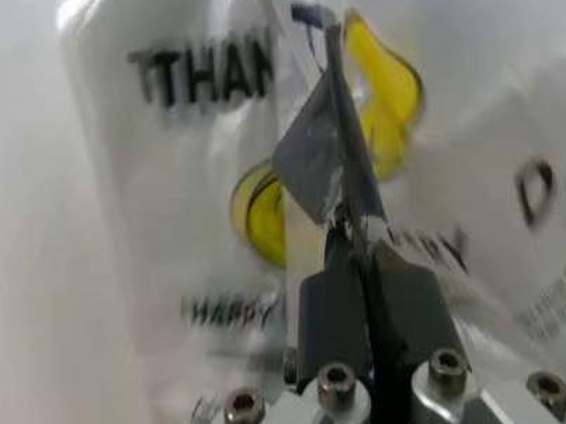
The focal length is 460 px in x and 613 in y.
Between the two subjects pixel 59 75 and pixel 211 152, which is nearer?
pixel 211 152

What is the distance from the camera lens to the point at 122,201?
0.372 metres

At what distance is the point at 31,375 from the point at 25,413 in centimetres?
3.8

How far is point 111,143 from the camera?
14.21 inches

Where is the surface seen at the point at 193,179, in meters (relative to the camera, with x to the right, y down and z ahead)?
(-0.069, -0.019, 0.362)

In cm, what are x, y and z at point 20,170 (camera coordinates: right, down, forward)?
(-25.4, -2.9, 46.1)

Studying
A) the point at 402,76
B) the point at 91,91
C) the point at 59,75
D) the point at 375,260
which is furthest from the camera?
the point at 59,75

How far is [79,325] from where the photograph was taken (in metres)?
0.461

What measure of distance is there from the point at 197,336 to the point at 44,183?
203 mm

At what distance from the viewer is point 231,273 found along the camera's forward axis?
359mm

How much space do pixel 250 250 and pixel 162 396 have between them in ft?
0.411

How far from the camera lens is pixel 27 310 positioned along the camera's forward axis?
481 mm

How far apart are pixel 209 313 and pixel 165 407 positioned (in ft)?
0.249

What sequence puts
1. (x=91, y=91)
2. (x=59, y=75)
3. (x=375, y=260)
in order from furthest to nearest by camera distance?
(x=59, y=75)
(x=91, y=91)
(x=375, y=260)

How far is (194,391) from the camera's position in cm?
36.9

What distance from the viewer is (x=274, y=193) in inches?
13.37

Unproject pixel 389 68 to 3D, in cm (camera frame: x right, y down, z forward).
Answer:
(6.9, -6.9, 29.6)

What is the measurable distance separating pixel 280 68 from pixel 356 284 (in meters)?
0.229

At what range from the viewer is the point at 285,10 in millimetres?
319

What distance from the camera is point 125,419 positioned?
1.500 feet

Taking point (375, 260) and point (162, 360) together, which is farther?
point (162, 360)

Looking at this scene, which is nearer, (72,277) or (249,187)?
(249,187)

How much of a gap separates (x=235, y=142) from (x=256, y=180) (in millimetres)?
27
